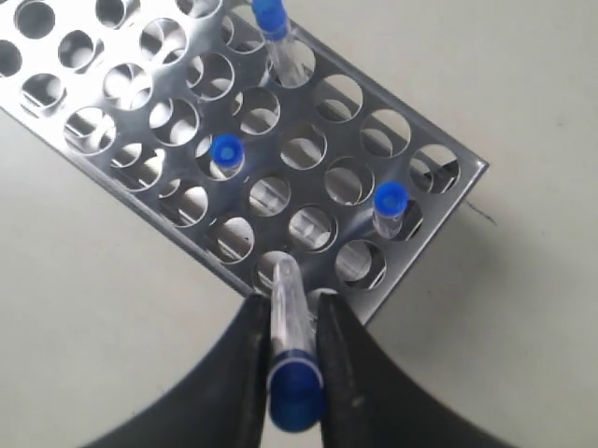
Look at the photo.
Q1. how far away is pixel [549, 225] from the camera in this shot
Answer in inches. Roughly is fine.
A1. Close to 11 inches.

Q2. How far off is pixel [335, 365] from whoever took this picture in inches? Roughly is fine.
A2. The depth is 3 inches.

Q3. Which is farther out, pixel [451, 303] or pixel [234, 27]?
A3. Pixel [451, 303].

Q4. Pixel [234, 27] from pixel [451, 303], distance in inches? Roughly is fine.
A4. Straight line: 8 inches.

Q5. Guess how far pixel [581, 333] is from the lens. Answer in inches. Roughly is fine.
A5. The camera is 11 inches from pixel [581, 333].

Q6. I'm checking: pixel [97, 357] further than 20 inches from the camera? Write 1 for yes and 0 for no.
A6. 0

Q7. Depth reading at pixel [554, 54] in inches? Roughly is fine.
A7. 11 inches, roughly.

